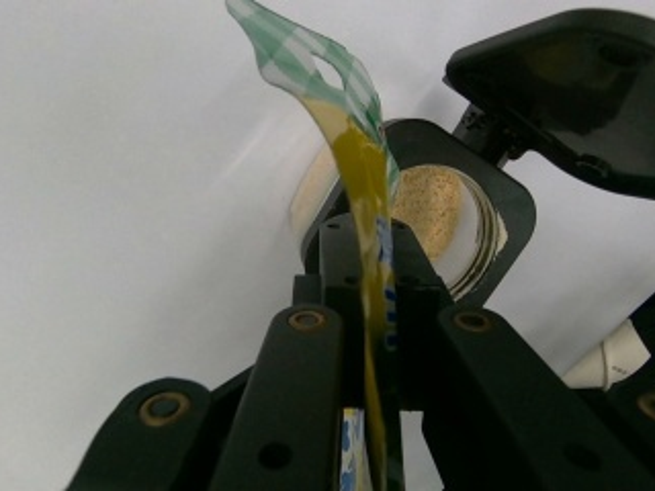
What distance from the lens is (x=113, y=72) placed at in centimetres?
20.3

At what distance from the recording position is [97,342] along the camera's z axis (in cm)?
24.2

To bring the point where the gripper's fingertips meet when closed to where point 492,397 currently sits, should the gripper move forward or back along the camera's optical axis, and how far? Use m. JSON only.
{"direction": "back", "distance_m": 0.054}

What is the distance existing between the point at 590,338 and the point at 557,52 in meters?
0.264

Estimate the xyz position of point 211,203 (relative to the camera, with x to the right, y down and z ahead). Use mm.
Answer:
(-60, -22, 229)

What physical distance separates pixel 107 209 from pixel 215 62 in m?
0.091

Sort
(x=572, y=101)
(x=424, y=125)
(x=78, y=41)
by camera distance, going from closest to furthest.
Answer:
(x=572, y=101) < (x=424, y=125) < (x=78, y=41)

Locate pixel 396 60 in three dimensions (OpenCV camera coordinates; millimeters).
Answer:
(34, -93, 223)

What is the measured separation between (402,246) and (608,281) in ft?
0.796

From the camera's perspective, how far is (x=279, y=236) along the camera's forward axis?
241mm

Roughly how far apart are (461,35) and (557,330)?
0.194m

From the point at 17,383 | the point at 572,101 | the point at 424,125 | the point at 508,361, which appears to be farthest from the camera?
the point at 17,383

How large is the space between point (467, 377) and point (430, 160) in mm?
105

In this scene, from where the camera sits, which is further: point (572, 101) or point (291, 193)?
point (291, 193)

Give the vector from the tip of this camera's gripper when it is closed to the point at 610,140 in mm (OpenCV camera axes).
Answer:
(69, -30, 8)

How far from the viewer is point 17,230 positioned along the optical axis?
0.217 meters

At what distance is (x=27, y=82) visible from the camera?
0.198m

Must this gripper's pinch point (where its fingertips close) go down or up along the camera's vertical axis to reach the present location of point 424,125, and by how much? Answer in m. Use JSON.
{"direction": "up", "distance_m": 0.043}

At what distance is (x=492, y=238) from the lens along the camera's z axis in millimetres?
171

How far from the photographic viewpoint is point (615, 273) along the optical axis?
28.6cm

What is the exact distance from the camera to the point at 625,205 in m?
0.271

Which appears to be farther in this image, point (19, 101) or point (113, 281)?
point (113, 281)

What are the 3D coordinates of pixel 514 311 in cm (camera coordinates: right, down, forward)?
(11.8, 4.2, 28.3)

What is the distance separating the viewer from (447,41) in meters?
0.224

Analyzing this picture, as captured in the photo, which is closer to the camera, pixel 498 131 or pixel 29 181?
pixel 498 131

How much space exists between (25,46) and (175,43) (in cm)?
6.5

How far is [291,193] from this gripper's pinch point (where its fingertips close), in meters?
0.129
